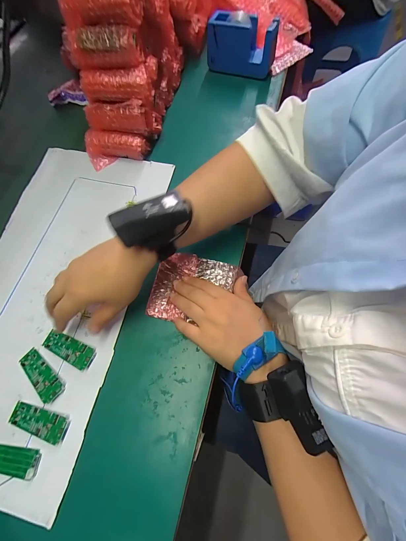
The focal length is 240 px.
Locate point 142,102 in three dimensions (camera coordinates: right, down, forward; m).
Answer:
(-0.096, -0.264, 0.374)

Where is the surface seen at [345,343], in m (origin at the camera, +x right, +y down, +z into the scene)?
(0.088, 0.045, 0.148)

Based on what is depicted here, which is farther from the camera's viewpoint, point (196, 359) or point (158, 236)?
point (196, 359)

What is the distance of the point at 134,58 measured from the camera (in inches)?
13.53

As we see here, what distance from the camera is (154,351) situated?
309 mm

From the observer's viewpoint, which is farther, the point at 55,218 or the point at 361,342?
the point at 55,218

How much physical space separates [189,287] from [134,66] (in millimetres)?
339

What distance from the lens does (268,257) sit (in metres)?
0.515

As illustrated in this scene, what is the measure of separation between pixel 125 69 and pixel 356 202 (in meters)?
0.392

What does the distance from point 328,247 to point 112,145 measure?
0.388 m

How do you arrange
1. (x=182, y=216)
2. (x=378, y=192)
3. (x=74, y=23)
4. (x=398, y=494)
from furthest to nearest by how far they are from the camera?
(x=74, y=23) → (x=182, y=216) → (x=378, y=192) → (x=398, y=494)

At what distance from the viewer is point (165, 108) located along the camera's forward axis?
464 millimetres

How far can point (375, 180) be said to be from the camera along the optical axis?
159 mm

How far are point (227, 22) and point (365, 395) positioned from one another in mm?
618

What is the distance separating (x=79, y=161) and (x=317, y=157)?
40.6cm

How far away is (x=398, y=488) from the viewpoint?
0.396 feet

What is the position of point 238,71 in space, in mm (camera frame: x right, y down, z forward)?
(73, -411, 492)

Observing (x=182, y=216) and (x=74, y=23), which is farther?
(x=74, y=23)

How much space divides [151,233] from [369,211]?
173mm

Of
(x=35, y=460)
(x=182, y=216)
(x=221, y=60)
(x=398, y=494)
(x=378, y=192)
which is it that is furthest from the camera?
(x=221, y=60)

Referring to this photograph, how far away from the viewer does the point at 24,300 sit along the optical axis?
0.343m

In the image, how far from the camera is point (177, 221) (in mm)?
229

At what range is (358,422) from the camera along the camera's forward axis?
134 millimetres
